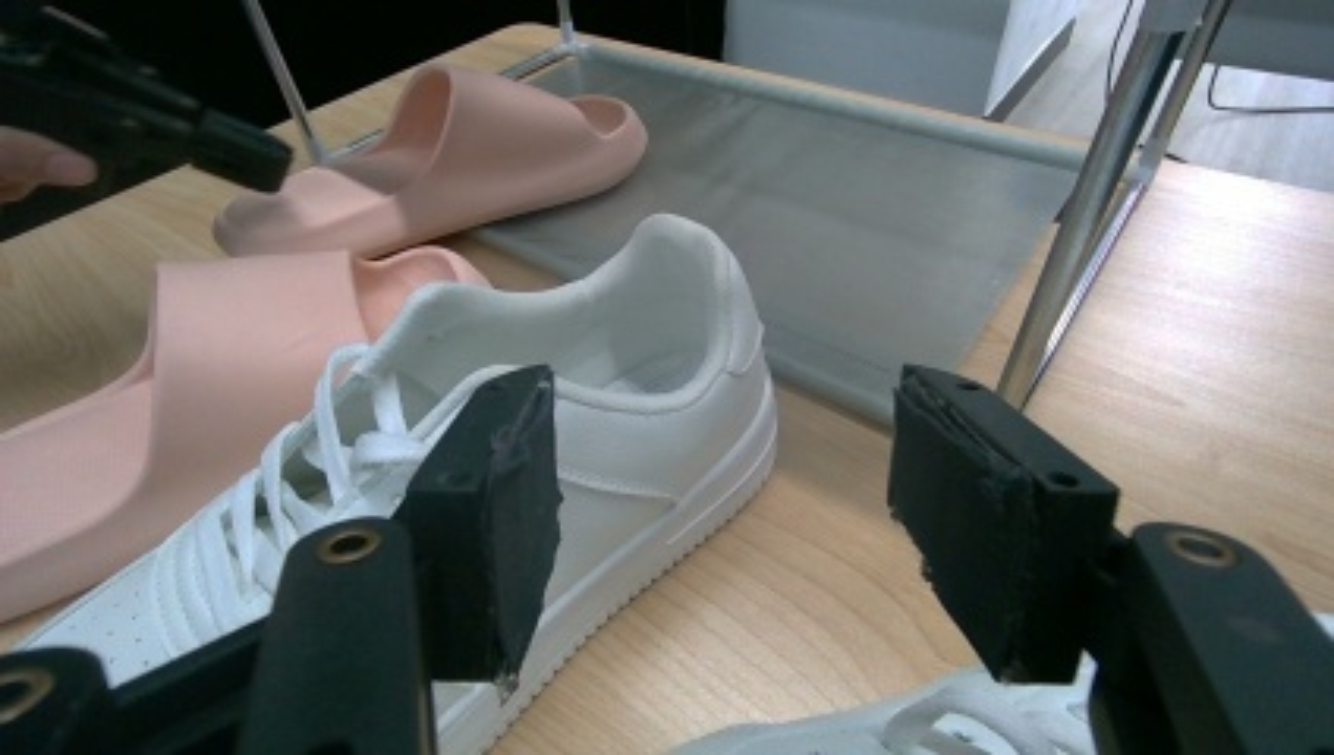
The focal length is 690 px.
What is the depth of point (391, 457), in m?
0.172
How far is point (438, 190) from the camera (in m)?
0.392
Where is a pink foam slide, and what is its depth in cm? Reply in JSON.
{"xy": [492, 149], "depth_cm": 39.3}
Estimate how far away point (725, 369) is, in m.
0.217
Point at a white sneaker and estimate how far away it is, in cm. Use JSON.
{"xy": [640, 335], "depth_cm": 27.3}
